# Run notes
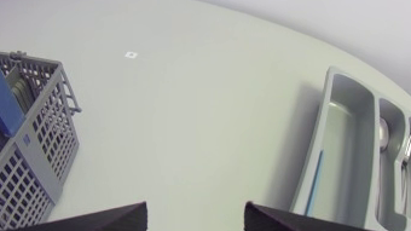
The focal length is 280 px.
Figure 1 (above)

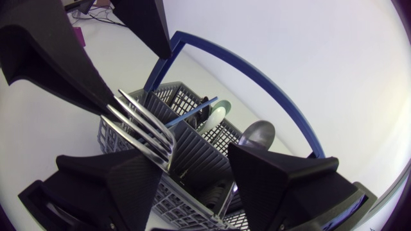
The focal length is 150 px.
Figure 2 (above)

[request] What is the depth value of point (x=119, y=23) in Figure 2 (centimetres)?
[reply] Approximately 67.7 centimetres
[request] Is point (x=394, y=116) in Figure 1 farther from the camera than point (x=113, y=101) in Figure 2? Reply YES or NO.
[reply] YES
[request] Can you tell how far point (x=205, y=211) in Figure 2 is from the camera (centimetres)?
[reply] Approximately 11.9 centimetres
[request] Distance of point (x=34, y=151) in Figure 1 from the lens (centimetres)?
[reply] Approximately 18.2 centimetres
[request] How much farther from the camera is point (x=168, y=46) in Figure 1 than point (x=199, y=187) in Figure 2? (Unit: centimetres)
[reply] 24.5 centimetres
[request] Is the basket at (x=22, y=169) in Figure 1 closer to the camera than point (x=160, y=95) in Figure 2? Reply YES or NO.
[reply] YES
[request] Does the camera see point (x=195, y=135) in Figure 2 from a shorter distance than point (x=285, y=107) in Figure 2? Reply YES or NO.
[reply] NO
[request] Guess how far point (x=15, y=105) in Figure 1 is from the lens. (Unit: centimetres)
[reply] Approximately 15.1 centimetres
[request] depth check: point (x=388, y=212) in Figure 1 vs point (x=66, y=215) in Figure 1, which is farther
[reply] Point (x=388, y=212) in Figure 1
